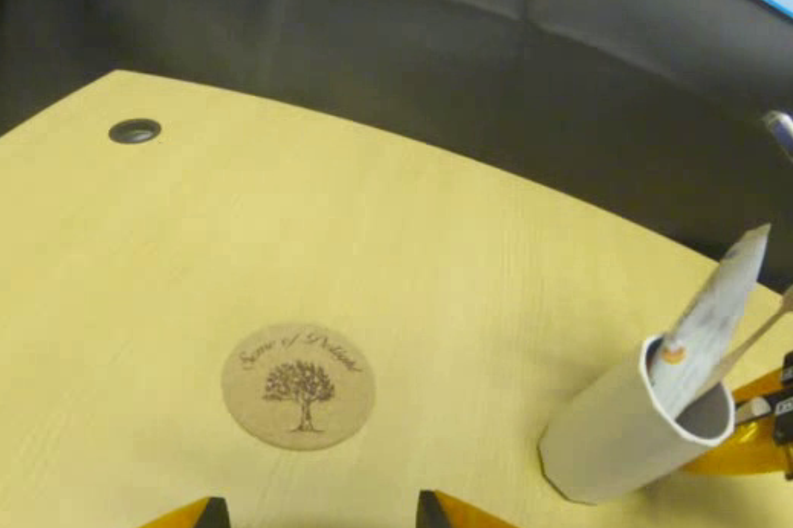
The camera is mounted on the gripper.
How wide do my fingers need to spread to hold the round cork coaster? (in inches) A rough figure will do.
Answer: About 4 inches
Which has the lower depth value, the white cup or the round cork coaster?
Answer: The white cup
